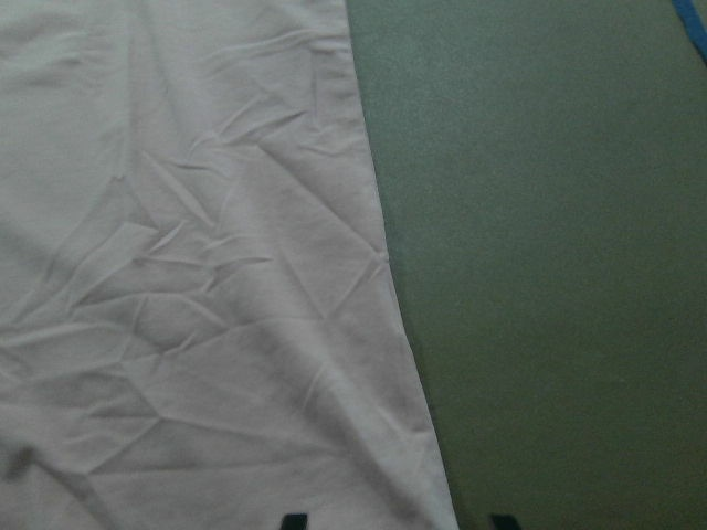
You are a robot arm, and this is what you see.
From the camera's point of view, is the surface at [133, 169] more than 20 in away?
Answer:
No.
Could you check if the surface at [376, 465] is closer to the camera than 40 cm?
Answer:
Yes.
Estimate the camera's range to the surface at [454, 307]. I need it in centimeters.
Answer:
20.6 cm.
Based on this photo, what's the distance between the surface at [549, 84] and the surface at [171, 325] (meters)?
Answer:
0.202 m.
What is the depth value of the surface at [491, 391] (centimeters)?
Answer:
19.5 cm.
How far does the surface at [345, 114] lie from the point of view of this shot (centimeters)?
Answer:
23.7 cm.
